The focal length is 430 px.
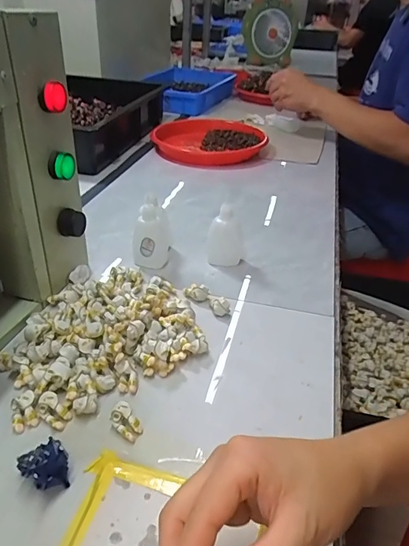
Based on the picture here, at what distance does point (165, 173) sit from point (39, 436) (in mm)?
611

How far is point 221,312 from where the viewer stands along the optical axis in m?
0.470

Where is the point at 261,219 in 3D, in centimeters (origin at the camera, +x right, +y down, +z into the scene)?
(8.7, -8.3, 66.2)

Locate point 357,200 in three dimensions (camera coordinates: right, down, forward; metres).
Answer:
(0.388, -0.185, 1.093)

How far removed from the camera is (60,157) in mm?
437

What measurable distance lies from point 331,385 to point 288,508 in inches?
8.13

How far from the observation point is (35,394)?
1.173 feet

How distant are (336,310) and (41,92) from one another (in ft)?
1.254

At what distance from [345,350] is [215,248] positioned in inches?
14.34

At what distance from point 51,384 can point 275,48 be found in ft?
7.186

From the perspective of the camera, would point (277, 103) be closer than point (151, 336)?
No

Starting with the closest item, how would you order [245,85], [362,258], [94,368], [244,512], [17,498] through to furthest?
1. [244,512]
2. [17,498]
3. [94,368]
4. [362,258]
5. [245,85]

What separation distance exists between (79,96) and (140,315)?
3.165ft

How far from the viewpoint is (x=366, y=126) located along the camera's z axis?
91.3 cm

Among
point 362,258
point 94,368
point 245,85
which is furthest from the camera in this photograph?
point 245,85

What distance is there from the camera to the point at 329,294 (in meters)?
0.520

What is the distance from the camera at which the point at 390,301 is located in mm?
814

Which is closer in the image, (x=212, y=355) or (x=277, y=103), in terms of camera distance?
(x=212, y=355)

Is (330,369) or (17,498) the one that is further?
(330,369)

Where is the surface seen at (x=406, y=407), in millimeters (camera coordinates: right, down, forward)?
(298, 199, 635)

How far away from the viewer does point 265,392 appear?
0.390 meters

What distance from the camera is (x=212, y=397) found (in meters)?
0.382

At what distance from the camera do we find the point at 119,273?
20.44 inches
